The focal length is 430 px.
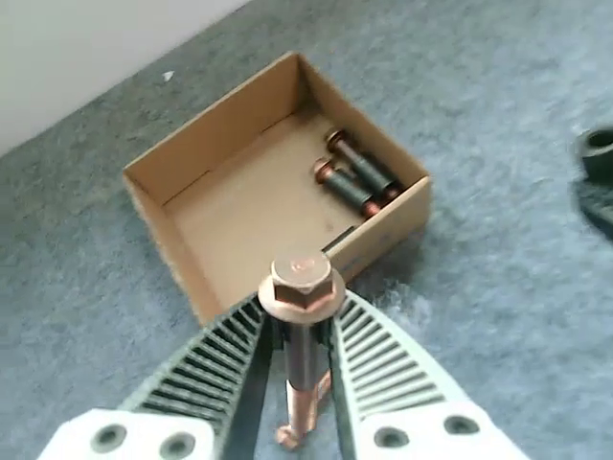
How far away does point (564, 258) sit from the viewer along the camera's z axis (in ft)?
0.857

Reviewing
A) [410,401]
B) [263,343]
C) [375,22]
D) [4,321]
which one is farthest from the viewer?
[375,22]

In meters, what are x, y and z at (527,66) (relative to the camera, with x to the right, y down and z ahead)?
(0.165, -0.122, 0.324)

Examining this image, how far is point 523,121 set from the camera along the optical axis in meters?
0.306

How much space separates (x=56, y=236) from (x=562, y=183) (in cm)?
39.1

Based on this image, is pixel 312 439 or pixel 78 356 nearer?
pixel 312 439

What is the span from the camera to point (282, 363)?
0.910 ft

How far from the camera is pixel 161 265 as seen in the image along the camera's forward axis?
332 millimetres

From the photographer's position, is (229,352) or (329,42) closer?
(229,352)

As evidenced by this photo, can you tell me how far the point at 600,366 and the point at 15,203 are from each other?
0.467m

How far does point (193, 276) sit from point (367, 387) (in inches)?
8.69

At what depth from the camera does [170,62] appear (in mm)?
425

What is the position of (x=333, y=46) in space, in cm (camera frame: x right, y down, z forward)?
(2.4, -16.1, 38.2)

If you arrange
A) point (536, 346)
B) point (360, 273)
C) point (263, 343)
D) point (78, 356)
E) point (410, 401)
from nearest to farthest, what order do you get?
point (410, 401) → point (263, 343) → point (536, 346) → point (360, 273) → point (78, 356)

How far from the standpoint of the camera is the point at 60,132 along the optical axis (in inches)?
16.63

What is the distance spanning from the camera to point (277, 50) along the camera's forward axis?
39.7 cm

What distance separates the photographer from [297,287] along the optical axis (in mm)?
107

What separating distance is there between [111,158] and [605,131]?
0.370 metres

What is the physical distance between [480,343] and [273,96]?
0.226m

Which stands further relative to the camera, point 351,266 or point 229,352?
point 351,266

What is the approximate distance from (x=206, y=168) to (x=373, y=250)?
15.5 centimetres

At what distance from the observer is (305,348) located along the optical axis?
0.391ft

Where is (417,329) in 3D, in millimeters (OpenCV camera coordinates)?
(68, 61, 265)
